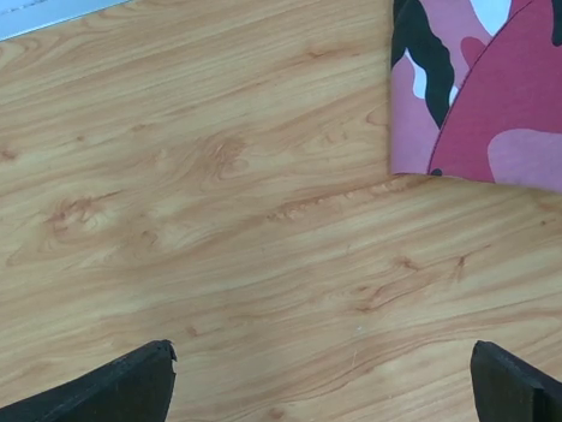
If the robot grabbed at the view's centre and missed the camouflage cloth seen at (x=521, y=90), on which side of the camouflage cloth seen at (x=521, y=90) did that attempt land, right or left? Left.
With the camera turning rightward, would whatever is at the centre of the current view leave the shot later or earlier than the camouflage cloth seen at (x=521, y=90)? Earlier.
